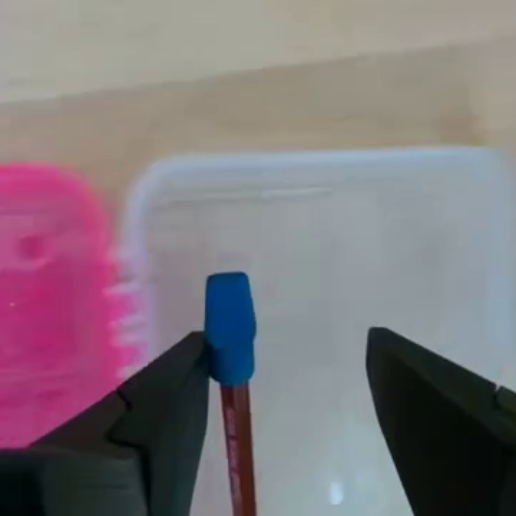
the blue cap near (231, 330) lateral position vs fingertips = left by 1.3 cm
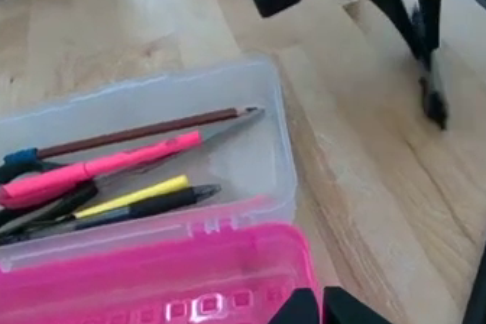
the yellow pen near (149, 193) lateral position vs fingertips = left by 8.7 cm
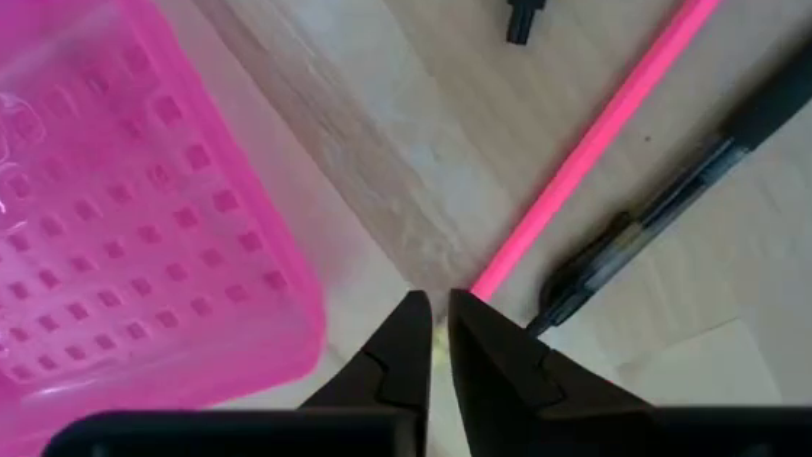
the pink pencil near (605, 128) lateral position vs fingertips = right by 5.2 cm
